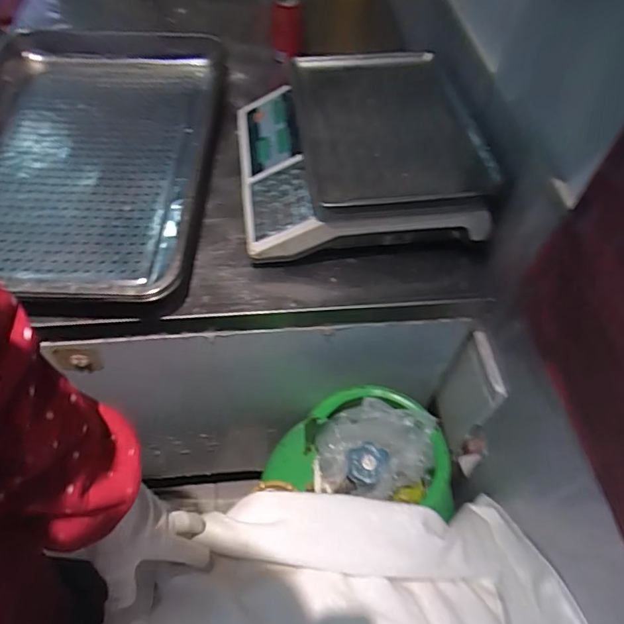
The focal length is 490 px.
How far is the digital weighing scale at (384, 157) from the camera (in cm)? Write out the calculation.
Edges: (239, 167), (498, 167)
Actual size ≈ 38.1 cm
Apparent size = 498 - 239 = 259 px
Depth = focal length · actual size / apparent size = 490 · 38.1 / 259 = 72.1 cm
